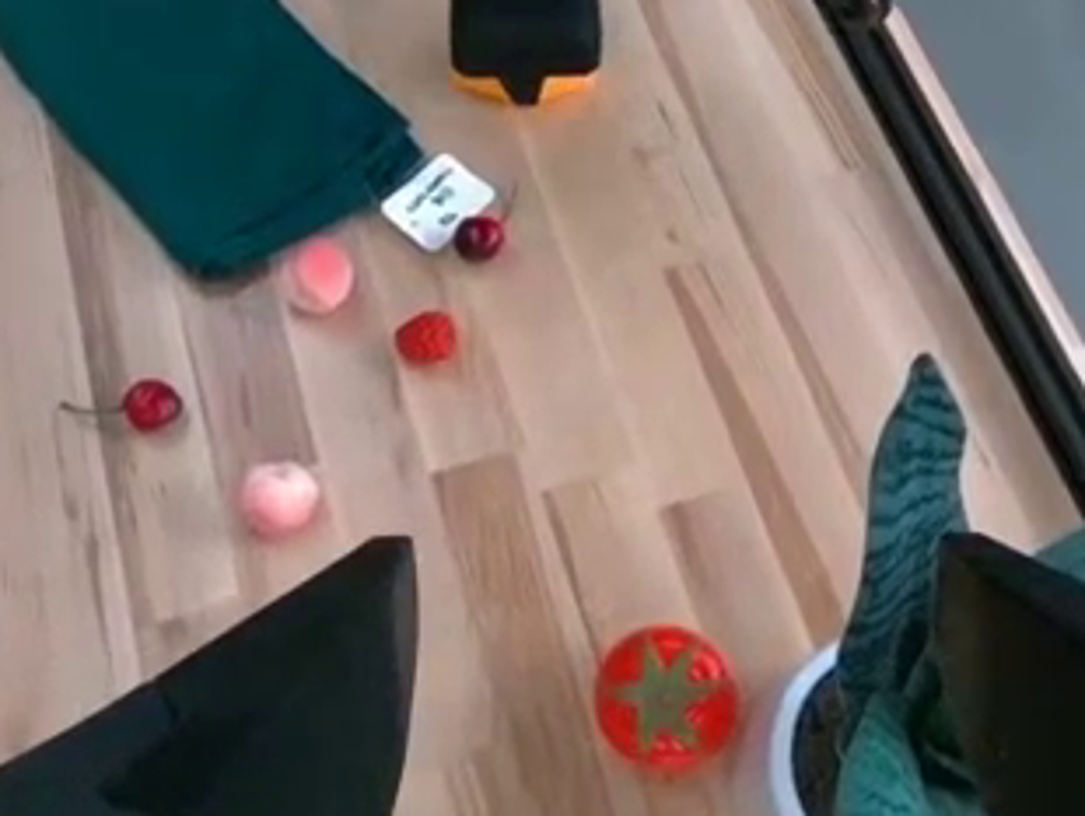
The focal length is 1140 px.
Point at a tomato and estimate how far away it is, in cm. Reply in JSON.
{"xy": [666, 677], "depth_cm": 42.3}
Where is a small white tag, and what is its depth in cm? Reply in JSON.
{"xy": [446, 194], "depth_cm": 55.2}
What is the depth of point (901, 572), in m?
0.33
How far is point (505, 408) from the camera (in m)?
0.52
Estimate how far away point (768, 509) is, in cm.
50.5
